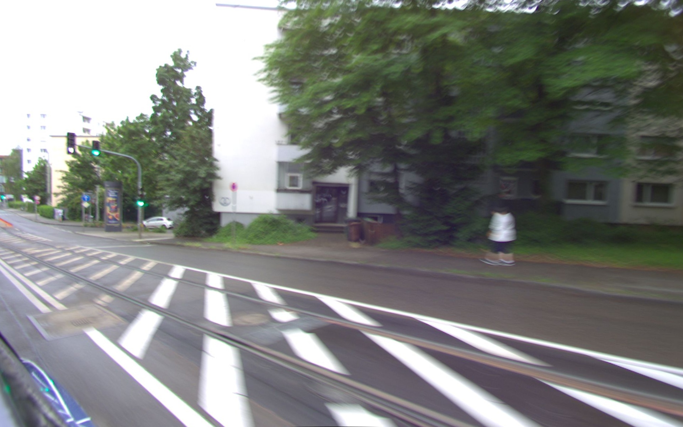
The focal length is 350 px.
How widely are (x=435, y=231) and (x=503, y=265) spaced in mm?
3821

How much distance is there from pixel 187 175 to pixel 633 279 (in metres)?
20.9

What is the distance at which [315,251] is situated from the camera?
44.9 feet

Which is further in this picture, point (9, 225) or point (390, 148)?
point (9, 225)

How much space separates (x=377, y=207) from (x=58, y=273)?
1571 centimetres

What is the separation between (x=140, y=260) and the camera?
39.3 ft

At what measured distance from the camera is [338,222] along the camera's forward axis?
73.9ft

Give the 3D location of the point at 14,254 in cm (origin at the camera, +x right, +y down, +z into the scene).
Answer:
(-1325, 170, 1460)

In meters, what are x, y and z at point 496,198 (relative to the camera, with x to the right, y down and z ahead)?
(5.77, -0.48, 12.81)

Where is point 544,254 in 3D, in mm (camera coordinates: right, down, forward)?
(6130, 1201, 10445)

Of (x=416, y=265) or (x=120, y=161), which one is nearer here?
(x=416, y=265)

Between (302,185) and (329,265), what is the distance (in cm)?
1110

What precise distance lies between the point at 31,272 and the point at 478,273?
11768 millimetres

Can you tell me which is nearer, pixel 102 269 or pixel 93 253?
pixel 102 269

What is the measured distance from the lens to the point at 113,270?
9.92 meters

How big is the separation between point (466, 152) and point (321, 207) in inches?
589

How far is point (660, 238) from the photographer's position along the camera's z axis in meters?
12.9

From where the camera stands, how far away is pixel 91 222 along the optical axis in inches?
1722

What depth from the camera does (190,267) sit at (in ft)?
33.2

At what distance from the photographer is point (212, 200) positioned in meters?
21.1

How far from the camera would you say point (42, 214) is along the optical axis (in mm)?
56990

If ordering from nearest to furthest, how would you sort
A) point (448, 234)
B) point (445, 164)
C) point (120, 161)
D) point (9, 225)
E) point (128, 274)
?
point (128, 274), point (445, 164), point (448, 234), point (120, 161), point (9, 225)

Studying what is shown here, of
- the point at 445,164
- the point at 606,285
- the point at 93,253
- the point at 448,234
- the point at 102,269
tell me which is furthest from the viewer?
the point at 93,253
